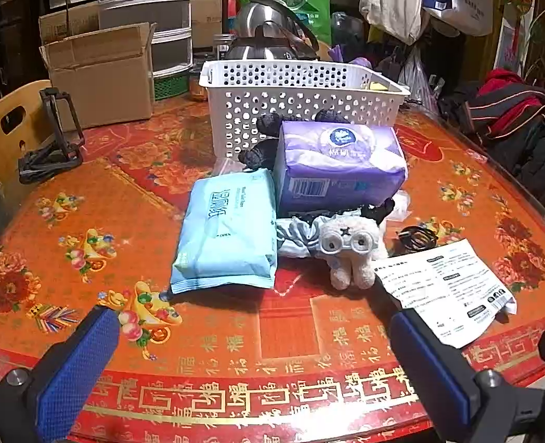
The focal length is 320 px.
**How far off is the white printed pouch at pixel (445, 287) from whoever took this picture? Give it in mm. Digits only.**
264

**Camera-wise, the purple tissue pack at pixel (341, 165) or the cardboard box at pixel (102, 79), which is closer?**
purple tissue pack

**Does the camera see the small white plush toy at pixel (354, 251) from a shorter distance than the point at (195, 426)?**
No.

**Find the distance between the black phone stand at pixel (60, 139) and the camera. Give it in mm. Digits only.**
399

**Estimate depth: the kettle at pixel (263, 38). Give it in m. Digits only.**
0.560

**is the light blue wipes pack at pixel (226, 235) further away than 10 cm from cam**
Yes.

